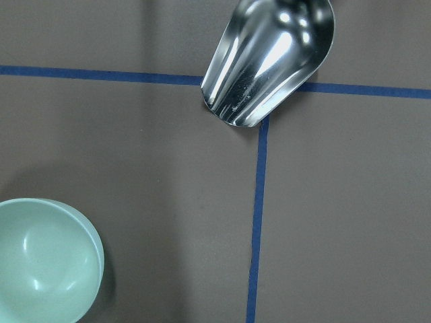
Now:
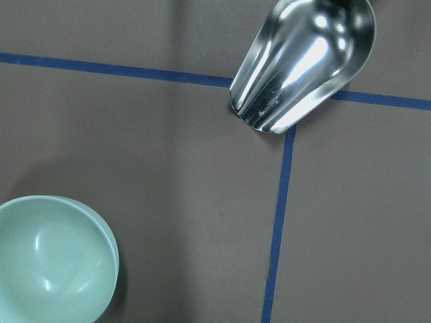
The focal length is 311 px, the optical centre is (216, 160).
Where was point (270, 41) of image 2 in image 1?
[237, 37]
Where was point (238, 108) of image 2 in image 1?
[210, 103]
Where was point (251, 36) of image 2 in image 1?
[220, 34]
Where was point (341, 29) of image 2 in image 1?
[304, 23]
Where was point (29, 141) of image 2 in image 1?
[13, 147]
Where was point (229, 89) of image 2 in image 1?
[201, 86]
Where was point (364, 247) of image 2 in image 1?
[342, 233]
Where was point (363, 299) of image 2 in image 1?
[344, 283]
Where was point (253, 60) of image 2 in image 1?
[222, 56]
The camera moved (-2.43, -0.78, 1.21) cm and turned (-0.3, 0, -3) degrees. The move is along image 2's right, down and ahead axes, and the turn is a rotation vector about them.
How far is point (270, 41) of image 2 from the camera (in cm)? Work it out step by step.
Match in image 1: (237, 37)
Lens distortion: small
With the camera's turn undone = (237, 37) rotated by (0.3, 0, 3) degrees = (244, 36)
Shift in x = 244 - 270 = -26 px
Pixels from centre = 244 - 216 = 28 px
Depth = (focal length * move right - pixels from centre * move ahead) / shift = (311 * (-2.43) - 28 * 1.21) / (-26) = (-755.73 - 33.88) / (-26) = -789.61 / (-26) = 30.4 cm
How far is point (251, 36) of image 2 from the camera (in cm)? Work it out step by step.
Match in image 1: (220, 34)
Lens distortion: small
With the camera's turn undone = (220, 34) rotated by (0.3, 0, 3) degrees = (227, 32)
Shift in x = 227 - 251 = -24 px
Pixels from centre = 227 - 216 = 11 px
Depth = (focal length * move right - pixels from centre * move ahead) / shift = (311 * (-2.43) - 11 * 1.21) / (-24) = (-755.73 - 13.31) / (-24) = -769.04 / (-24) = 32.0 cm
